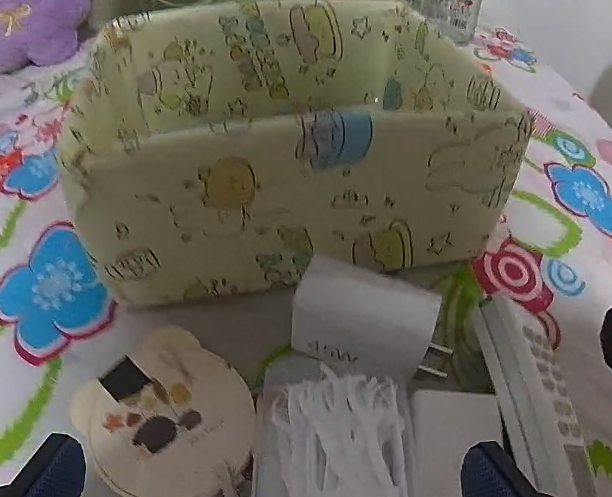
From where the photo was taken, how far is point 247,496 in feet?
0.509

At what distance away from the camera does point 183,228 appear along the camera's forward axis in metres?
0.177

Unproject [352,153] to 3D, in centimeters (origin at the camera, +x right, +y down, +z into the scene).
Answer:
(1.7, -3.5, 16.5)

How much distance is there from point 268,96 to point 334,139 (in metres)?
0.157

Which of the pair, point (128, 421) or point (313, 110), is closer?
point (128, 421)

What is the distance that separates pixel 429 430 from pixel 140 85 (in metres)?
0.259

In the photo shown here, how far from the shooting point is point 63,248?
245mm

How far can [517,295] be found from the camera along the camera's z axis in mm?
237

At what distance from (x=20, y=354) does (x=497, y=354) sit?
0.757ft

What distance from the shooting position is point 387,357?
0.179 m

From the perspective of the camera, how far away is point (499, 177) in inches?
7.80

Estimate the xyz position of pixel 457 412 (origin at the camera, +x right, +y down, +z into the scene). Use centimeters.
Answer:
(6.1, 6.3, 16.5)

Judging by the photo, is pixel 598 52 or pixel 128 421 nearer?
pixel 128 421

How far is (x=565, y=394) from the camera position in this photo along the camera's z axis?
0.174 meters

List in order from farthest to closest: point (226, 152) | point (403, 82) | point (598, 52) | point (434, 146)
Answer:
point (598, 52) > point (403, 82) > point (434, 146) > point (226, 152)

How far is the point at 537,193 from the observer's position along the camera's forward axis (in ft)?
0.981

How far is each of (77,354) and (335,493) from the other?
0.467 feet

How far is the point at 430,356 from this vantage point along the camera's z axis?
20.9 centimetres

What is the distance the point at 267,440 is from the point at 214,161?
0.335 ft

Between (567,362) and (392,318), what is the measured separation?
0.388 feet

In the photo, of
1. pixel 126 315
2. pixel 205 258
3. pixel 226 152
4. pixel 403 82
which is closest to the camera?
pixel 226 152

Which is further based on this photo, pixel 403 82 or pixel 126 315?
pixel 403 82

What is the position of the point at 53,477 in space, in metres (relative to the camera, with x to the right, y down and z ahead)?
(-0.058, 0.052, 0.083)
